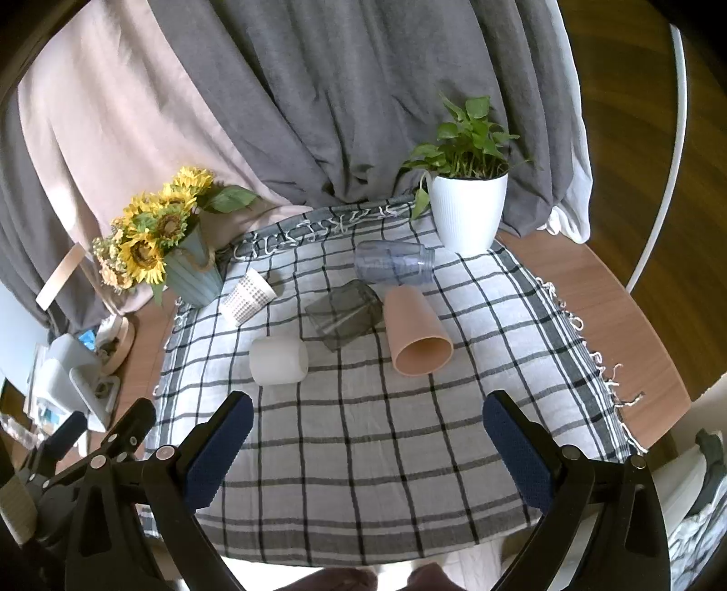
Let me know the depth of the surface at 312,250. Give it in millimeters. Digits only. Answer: 569
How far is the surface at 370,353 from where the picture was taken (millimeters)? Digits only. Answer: 384
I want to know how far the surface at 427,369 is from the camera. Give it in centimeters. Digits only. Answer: 34.7
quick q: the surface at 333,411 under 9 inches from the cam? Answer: nope
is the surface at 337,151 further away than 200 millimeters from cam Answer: yep
